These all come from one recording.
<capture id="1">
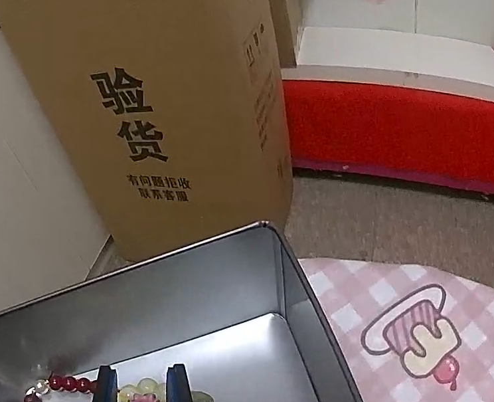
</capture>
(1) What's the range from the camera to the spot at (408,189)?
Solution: ~49.0 in.
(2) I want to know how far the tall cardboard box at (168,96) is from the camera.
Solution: ~28.8 in.
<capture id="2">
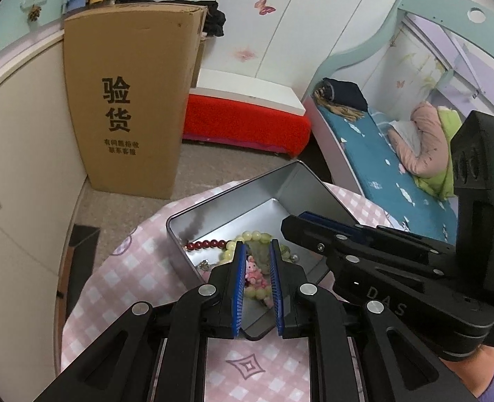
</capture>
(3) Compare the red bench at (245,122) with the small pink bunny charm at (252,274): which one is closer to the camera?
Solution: The small pink bunny charm.
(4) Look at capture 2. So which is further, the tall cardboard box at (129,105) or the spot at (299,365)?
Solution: The tall cardboard box at (129,105).
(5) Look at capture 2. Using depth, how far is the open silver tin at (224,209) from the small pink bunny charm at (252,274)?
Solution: ~2.5 in.
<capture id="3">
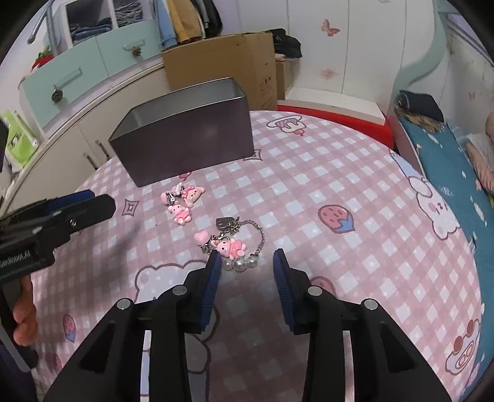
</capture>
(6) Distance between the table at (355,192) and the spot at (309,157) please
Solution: ~2.5 in.
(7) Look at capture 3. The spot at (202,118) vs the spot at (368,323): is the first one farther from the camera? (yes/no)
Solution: Yes.
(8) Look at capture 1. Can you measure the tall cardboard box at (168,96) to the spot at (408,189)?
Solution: ~33.3 in.
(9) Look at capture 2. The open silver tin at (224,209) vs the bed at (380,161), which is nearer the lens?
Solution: The open silver tin.
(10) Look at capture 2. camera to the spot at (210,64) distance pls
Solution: ~45.5 in.
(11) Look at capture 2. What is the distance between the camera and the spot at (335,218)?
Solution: ~7.9 in.
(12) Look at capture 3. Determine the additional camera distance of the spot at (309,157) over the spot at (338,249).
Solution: ~2.5 in.
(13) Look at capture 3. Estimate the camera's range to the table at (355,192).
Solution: ~6.2 in.
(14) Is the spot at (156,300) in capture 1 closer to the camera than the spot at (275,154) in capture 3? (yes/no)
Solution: Yes.
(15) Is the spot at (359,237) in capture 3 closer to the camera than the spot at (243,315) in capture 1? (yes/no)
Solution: Yes.
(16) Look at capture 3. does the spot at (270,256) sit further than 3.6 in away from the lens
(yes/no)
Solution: Yes.
